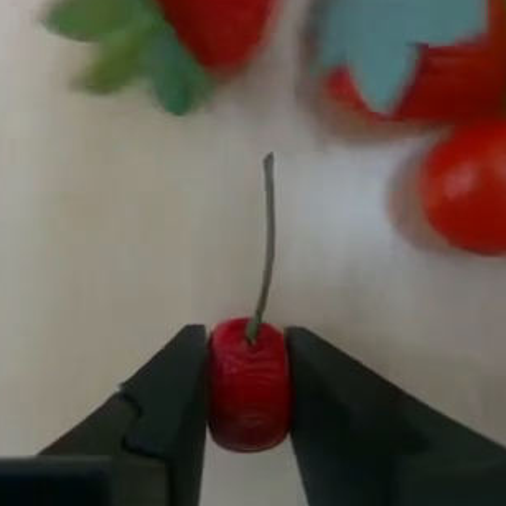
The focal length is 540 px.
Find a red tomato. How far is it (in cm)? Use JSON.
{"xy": [500, 177], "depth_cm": 8.9}
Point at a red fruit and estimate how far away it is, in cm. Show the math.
Pixel: (248, 365)
Edge pixels: (249, 343), (249, 450)
Size in the image = 450 - 343 = 107 px
Actual size: about 1.9 cm
Distance = focal length * actual size / size in the image = 540 * 1.9 / 107 = 9.6 cm
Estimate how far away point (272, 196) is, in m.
0.113
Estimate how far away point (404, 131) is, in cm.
11.0
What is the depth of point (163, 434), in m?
0.063
